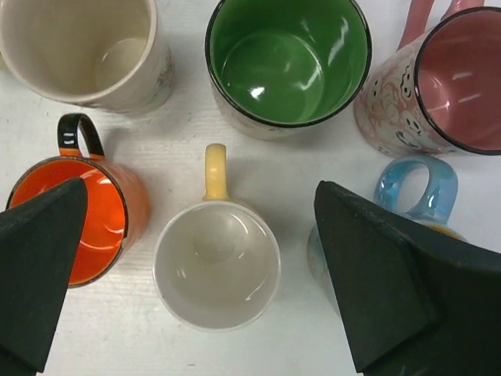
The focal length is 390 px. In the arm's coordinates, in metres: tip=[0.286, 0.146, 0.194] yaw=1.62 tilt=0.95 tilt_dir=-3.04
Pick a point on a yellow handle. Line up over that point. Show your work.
Yellow handle: at (215, 151)
Going straight down, the gripper lands at: (214, 181)
Gap right in the picture ≈ 0.001 m
Gap up in the picture ≈ 0.020 m
Picture right, in the arm's axes = (cos(yaw), sin(yaw)) = (cos(1.62), sin(1.62)) = (-0.049, 0.999)
Picture up, in the arm's axes = (-sin(yaw), cos(yaw)) = (-0.999, -0.049)
Move = gap right * picture right + gap up * picture up = 0.001 * (-0.049, 0.999) + 0.020 * (-0.999, -0.049) = (-0.020, 0.000) m
Goal = tip + move = (0.286, 0.146) + (-0.020, 0.000) = (0.266, 0.146) m
Length of the move = sqrt((-0.020)^2 + 0.000^2) = 0.02000 m
Lined up before the move (within 0.02 m)? 0.02000 >= 0.02, so no
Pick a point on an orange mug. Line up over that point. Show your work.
Orange mug: at (97, 250)
Going straight down, the gripper lands at: (214, 181)
Gap right in the picture ≈ -0.105 m
Gap up in the picture ≈ -0.061 m
Picture right, in the arm's axes = (cos(yaw), sin(yaw)) = (cos(1.62), sin(1.62)) = (-0.049, 0.999)
Picture up, in the arm's axes = (-sin(yaw), cos(yaw)) = (-0.999, -0.049)
Move = gap right * picture right + gap up * picture up = -0.105 * (-0.049, 0.999) + (-0.061) * (-0.999, -0.049) = (0.066, -0.102) m
Goal = tip + move = (0.286, 0.146) + (0.066, -0.102) = (0.352, 0.044) m
Length of the move = sqrt(0.066^2 + (-0.102)^2) = 0.121 m
Lined up before the move (within 0.02 m)? 0.121 >= 0.02, so no
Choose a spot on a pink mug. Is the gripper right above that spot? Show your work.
Pink mug: at (448, 94)
Going straight down, the gripper lands at: (214, 181)
Gap right in the picture ≈ 0.187 m
Gap up in the picture ≈ 0.069 m
Picture right, in the arm's axes = (cos(yaw), sin(yaw)) = (cos(1.62), sin(1.62)) = (-0.049, 0.999)
Picture up, in the arm's axes = (-sin(yaw), cos(yaw)) = (-0.999, -0.049)
Move = gap right * picture right + gap up * picture up = 0.187 * (-0.049, 0.999) + 0.069 * (-0.999, -0.049) = (-0.078, 0.183) m
Goal = tip + move = (0.286, 0.146) + (-0.078, 0.183) = (0.208, 0.329) m
Length of the move = sqrt((-0.078)^2 + 0.183^2) = 0.199 m
Lined up (within 0.02 m)? 0.199 >= 0.02, so no
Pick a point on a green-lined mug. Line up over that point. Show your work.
Green-lined mug: at (290, 46)
Going straight down, the gripper lands at: (214, 181)
Gap right in the picture ≈ 0.062 m
Gap up in the picture ≈ 0.113 m
Picture right, in the arm's axes = (cos(yaw), sin(yaw)) = (cos(1.62), sin(1.62)) = (-0.049, 0.999)
Picture up, in the arm's axes = (-sin(yaw), cos(yaw)) = (-0.999, -0.049)
Move = gap right * picture right + gap up * picture up = 0.062 * (-0.049, 0.999) + 0.113 * (-0.999, -0.049) = (-0.116, 0.056) m
Goal = tip + move = (0.286, 0.146) + (-0.116, 0.056) = (0.170, 0.202) m
Length of the move = sqrt((-0.116)^2 + 0.056^2) = 0.129 m
Lined up before the move (within 0.02 m)? 0.129 >= 0.02, so no
